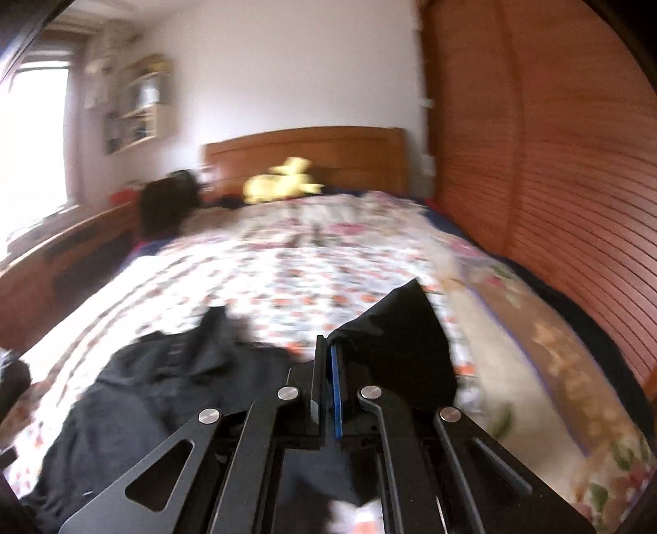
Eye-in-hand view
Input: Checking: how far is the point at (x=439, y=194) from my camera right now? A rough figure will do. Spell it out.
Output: one hundred thirty-one centimetres
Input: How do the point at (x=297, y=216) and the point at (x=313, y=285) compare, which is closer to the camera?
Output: the point at (x=313, y=285)
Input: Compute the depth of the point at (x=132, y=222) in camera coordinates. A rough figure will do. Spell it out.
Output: one hundred thirty-seven centimetres
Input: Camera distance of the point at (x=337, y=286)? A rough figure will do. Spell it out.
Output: sixty-four centimetres
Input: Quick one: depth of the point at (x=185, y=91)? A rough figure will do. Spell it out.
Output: one hundred thirty-six centimetres
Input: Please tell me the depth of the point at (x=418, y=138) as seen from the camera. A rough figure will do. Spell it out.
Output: one hundred fifty-eight centimetres
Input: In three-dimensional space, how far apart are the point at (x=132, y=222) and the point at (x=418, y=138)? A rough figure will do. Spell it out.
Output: two hundred eighteen centimetres
